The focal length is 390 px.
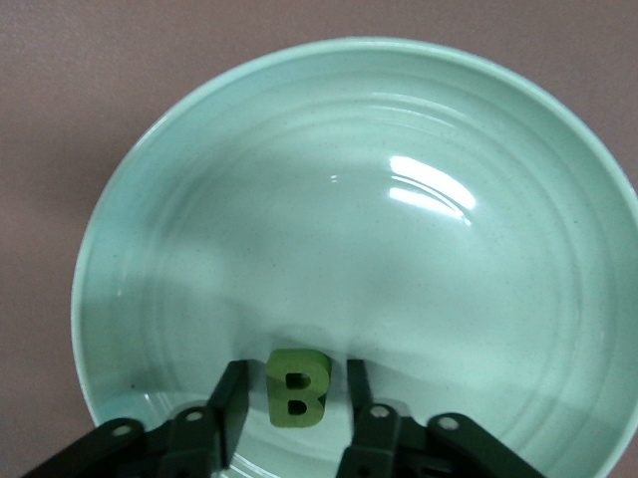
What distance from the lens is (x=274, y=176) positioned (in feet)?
0.461

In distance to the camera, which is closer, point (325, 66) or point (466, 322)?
point (325, 66)

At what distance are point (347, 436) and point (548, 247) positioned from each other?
0.109 meters

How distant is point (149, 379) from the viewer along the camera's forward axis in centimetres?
15.2

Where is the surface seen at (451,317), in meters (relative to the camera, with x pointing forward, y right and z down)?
(0.149, 0.050, 0.030)

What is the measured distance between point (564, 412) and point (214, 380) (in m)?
0.138

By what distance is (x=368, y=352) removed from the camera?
0.153 m

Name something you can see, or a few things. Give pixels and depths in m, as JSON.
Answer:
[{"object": "plate", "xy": [418, 258], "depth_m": 0.145}]

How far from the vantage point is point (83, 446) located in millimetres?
100

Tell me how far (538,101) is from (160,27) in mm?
128

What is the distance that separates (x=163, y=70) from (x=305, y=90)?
0.054 m

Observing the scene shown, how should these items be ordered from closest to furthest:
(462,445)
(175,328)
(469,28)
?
1. (462,445)
2. (469,28)
3. (175,328)

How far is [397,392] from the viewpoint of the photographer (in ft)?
0.511

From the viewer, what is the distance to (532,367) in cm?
15.0

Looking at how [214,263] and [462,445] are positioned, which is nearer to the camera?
[462,445]

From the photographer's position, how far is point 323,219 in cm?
14.3

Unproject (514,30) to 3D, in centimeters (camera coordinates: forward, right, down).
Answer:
(13.1, 6.7, -7.2)

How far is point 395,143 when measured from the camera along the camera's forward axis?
5.37 inches
